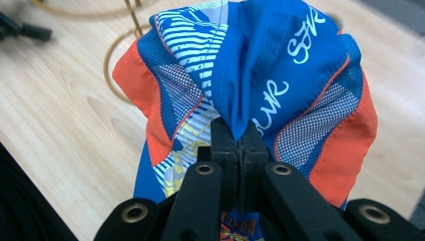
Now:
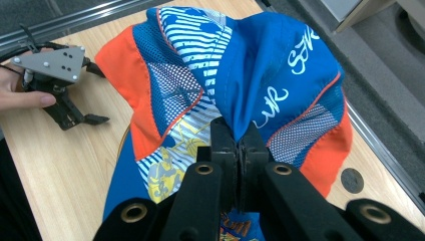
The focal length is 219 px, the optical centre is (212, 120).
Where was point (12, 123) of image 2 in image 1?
out of view
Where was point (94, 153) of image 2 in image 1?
[48, 68]
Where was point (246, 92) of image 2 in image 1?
moved
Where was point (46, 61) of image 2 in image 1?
out of view
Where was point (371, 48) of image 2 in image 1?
out of view
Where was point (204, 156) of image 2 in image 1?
on the gripper
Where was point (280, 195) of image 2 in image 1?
on the gripper
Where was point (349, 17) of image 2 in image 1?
out of view
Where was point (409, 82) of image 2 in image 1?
out of view
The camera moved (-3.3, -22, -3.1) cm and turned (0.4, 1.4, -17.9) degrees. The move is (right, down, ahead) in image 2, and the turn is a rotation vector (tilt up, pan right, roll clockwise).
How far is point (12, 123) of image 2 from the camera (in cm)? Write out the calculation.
In image 1: out of view, so can't triangulate
Estimated depth ≈ 38.0 cm
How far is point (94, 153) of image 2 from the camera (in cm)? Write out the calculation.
In image 1: (48, 68)
Lens distortion: small
Without the rotation = (48, 68) rotated by (-0.4, -1.4, 17.9) degrees = (64, 19)
Disparity in y = 19 - 153 = -134 px
Pixels from centre = 19 - 120 = -101 px
Depth = (focal length * move down - pixels from centre * move ahead) / disparity = (219 * (-22) - (-101) * (-3.1)) / (-134) = (-4818 - 313.1) / (-134) = -5131.1 / (-134) = 38.3 cm
